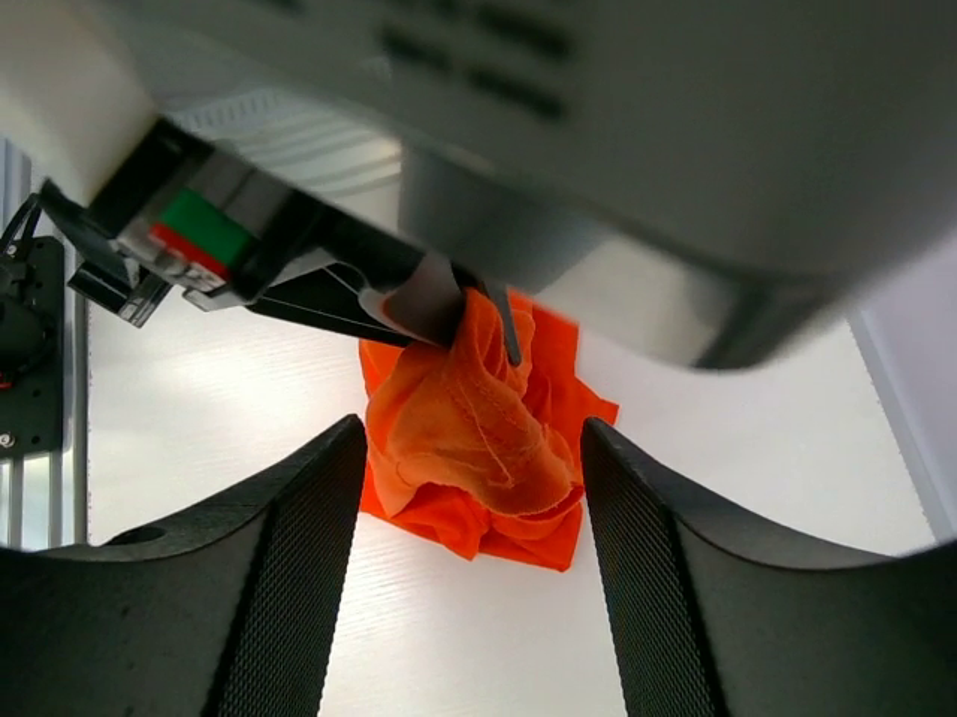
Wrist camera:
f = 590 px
| fingertips to the orange fabric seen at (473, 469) | 10 millimetres. |
